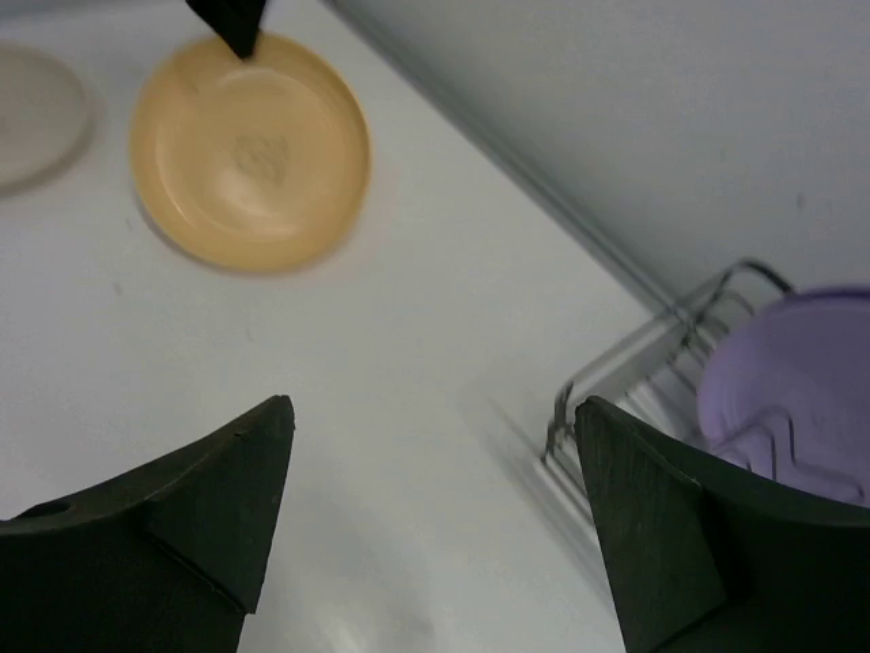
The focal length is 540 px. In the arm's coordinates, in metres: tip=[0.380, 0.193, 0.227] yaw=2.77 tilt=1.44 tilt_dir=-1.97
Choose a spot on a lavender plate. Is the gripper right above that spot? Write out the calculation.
Lavender plate: pixel (802, 381)
Where the gripper would land: (356, 570)
Gap right in the picture ≈ 0.300 m
Gap up in the picture ≈ 0.116 m
Picture right, in the arm's axes = (cos(yaw), sin(yaw)) = (cos(2.77), sin(2.77)) = (-0.932, 0.363)
Picture up, in the arm's axes = (-sin(yaw), cos(yaw)) = (-0.363, -0.932)
Move = gap right × picture right + gap up × picture up = 0.300 × (-0.932, 0.363) + 0.116 × (-0.363, -0.932) = (-0.322, 0.001) m
New position = tip + move = (0.380, 0.193) + (-0.322, 0.001) = (0.058, 0.194) m
Length of the move = √((-0.322)² + 0.001²) = 0.322 m
Lined up (within 0.02 m)? 0.322 ≥ 0.02, so no
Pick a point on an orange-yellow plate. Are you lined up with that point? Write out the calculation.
Orange-yellow plate: pixel (252, 150)
Where the gripper would land: (356, 570)
Gap right in the picture ≈ -0.124 m
Gap up in the picture ≈ 0.328 m
Picture right, in the arm's axes = (cos(yaw), sin(yaw)) = (cos(2.77), sin(2.77)) = (-0.932, 0.363)
Picture up, in the arm's axes = (-sin(yaw), cos(yaw)) = (-0.363, -0.932)
Move = gap right × picture right + gap up × picture up = -0.124 × (-0.932, 0.363) + 0.328 × (-0.363, -0.932) = (-0.003, -0.351) m
New position = tip + move = (0.380, 0.193) + (-0.003, -0.351) = (0.377, -0.158) m
Length of the move = √((-0.003)² + (-0.351)²) = 0.351 m
Lined up (within 0.02 m)? 0.351 ≥ 0.02, so no
